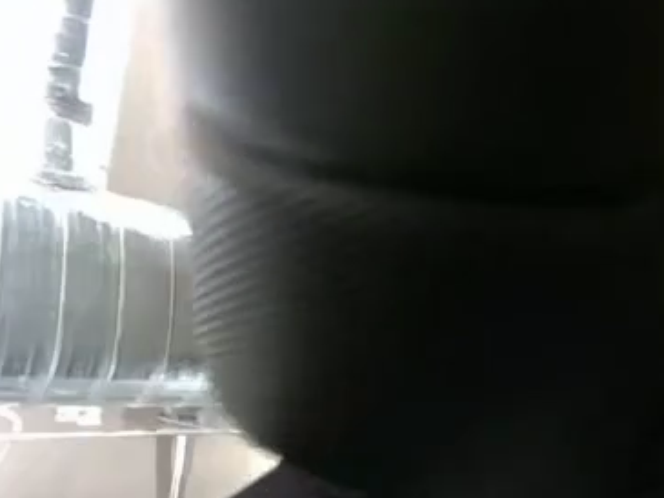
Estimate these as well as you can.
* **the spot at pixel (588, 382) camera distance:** 0.05m
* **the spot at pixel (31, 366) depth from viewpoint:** 1.28m
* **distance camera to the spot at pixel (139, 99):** 1.94m
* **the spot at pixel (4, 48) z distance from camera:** 1.44m
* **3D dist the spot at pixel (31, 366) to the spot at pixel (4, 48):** 0.70m
